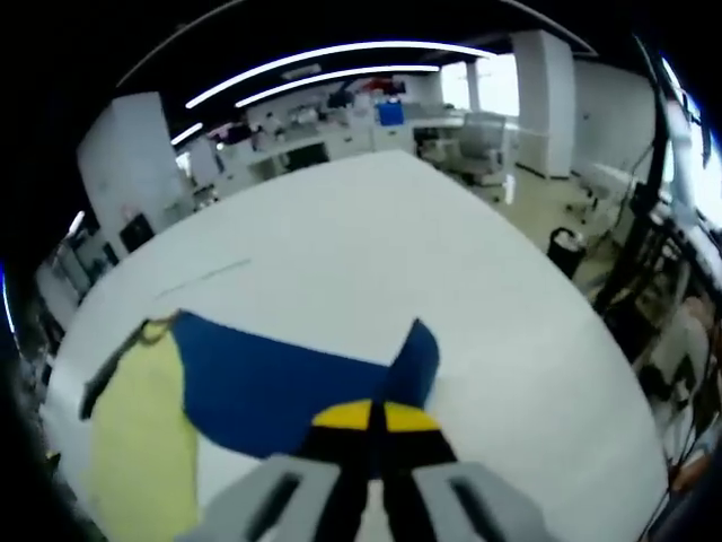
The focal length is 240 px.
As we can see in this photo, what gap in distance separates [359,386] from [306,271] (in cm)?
19.0

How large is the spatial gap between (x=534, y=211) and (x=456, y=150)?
3.223 feet

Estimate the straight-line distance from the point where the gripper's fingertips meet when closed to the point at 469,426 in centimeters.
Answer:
8.0

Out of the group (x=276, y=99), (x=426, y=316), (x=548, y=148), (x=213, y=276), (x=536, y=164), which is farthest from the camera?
(x=276, y=99)

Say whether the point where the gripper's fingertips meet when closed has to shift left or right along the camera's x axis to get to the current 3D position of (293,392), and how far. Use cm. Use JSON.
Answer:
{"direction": "left", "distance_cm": 8.0}

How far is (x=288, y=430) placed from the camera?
16.3 centimetres

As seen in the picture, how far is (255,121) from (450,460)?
6734mm

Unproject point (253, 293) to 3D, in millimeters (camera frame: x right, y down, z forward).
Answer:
(-169, 1, 309)

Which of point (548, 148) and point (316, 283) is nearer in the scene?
point (316, 283)

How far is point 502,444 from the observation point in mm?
129

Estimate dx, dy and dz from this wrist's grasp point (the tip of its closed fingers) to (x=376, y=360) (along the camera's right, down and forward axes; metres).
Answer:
(-0.007, 0.006, 0.078)

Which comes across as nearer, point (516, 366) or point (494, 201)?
point (516, 366)

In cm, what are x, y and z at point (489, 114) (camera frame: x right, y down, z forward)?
(112.2, -170.0, 157.6)

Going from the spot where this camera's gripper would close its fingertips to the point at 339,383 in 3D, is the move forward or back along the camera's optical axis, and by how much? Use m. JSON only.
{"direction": "forward", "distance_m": 0.064}

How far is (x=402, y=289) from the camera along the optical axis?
26.3 cm

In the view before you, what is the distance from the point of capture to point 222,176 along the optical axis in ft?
5.721

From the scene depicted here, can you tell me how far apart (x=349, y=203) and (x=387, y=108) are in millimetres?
2107

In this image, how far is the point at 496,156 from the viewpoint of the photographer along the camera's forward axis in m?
1.531

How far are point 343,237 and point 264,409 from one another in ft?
0.904

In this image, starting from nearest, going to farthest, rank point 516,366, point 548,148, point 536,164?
point 516,366
point 548,148
point 536,164

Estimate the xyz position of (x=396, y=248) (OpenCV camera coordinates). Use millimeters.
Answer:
(35, -60, 321)

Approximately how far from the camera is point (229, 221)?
1.875 feet

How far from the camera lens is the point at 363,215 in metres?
0.416

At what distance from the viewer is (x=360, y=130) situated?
5.896 ft

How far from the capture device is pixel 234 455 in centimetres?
14.8

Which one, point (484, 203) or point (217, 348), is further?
point (484, 203)

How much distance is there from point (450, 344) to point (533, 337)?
0.280 feet
